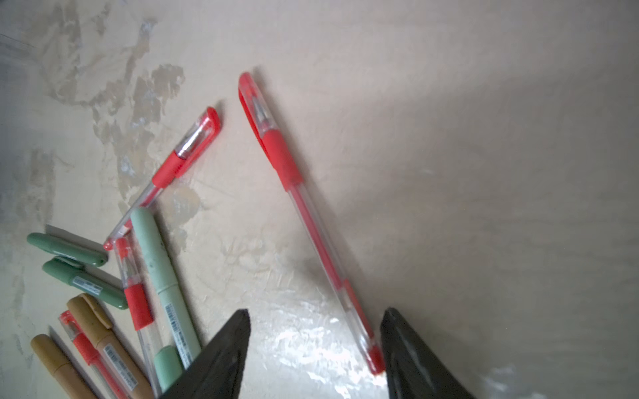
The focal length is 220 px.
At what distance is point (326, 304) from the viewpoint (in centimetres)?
11.1

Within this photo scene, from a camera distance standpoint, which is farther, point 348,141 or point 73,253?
point 73,253

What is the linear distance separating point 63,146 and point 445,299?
359 millimetres

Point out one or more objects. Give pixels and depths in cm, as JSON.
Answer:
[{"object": "lone red pen", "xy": [312, 235], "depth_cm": 11.3}]

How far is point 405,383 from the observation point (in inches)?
3.09

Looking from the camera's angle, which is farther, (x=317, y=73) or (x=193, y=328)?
(x=193, y=328)

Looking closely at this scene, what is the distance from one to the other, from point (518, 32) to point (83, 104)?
0.33 metres

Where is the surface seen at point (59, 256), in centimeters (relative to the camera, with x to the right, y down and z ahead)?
(-25.6, 5.6, 22.4)

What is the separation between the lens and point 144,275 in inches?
6.84

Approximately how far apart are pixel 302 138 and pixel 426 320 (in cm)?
9.5

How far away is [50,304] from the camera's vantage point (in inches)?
9.70

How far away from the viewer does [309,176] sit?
11.5 cm

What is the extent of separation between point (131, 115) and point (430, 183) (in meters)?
0.22

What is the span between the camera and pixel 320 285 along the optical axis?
112mm

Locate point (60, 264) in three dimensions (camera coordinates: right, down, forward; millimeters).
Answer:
(-247, 61, 217)

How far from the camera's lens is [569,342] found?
7.5 centimetres

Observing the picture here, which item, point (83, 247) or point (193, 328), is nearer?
point (193, 328)

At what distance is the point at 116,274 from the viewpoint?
19.2cm
